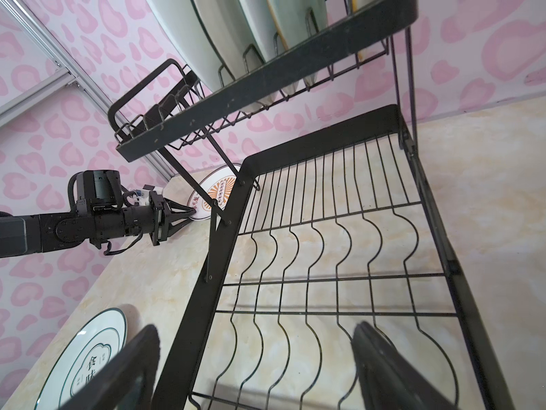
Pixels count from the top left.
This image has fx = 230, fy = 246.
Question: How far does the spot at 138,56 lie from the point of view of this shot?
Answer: 54.3 cm

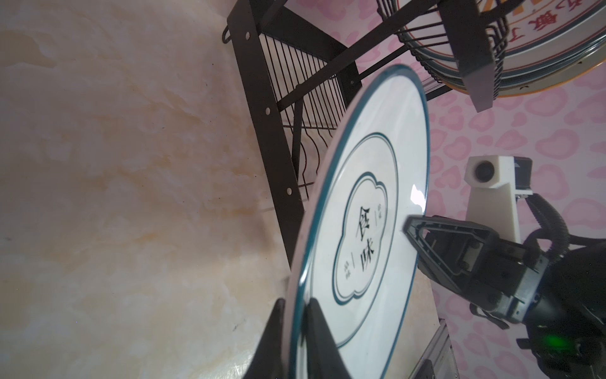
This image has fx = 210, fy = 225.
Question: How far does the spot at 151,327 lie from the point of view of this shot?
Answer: 18.6 cm

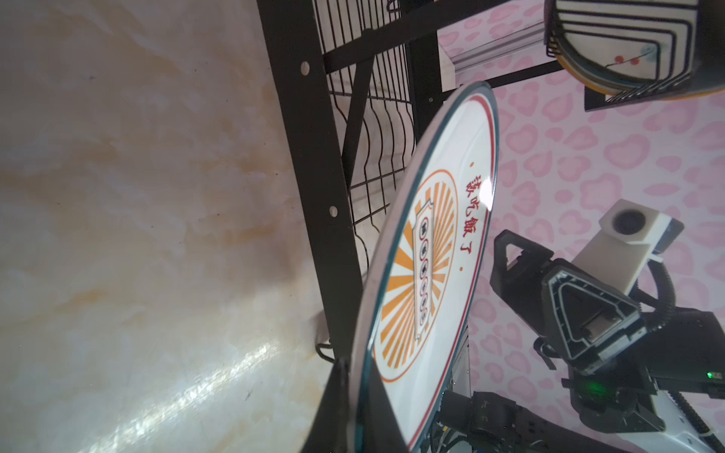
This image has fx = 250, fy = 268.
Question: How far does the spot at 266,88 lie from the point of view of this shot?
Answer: 21.8 cm

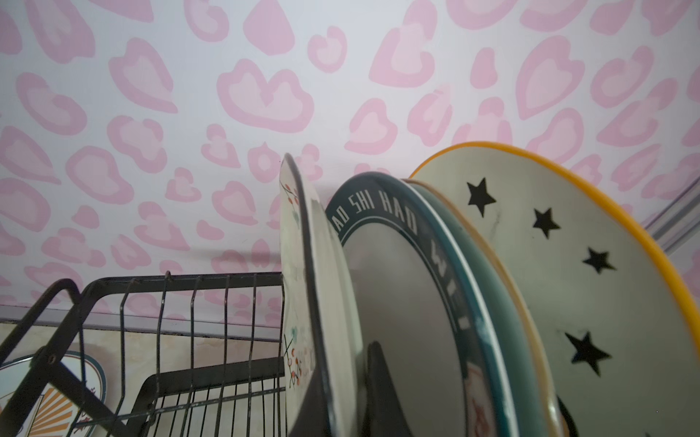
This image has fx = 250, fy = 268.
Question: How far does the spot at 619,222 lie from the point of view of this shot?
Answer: 8.3 cm

